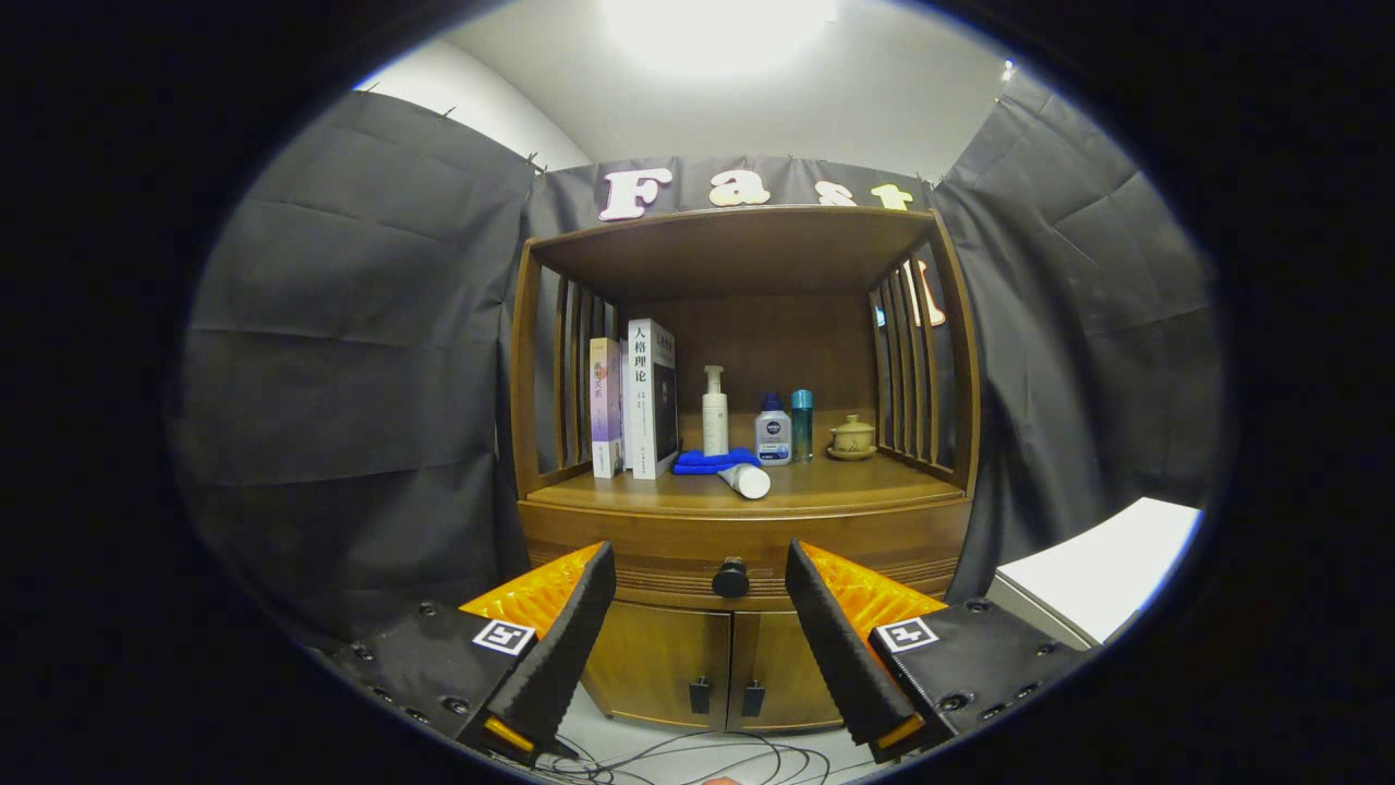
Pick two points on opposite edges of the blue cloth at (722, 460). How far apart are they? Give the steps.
Physical size ≈ 13.0 cm
Endpoints: (673, 464), (757, 458)
Size in the image = √((757 − 673)² + (464 − 458)²) = 84 px
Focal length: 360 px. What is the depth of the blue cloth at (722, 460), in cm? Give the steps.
Depth = focal length × physical size ÷ size in the image = 360 × 13.0 ÷ 84 = 55.7 cm
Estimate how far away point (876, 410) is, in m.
0.651
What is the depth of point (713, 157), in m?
1.171
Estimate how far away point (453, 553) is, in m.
0.688
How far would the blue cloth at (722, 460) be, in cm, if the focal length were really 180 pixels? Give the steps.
Depth = focal length × physical size ÷ size in the image = 180 × 13.0 ÷ 84 = 27.9 cm
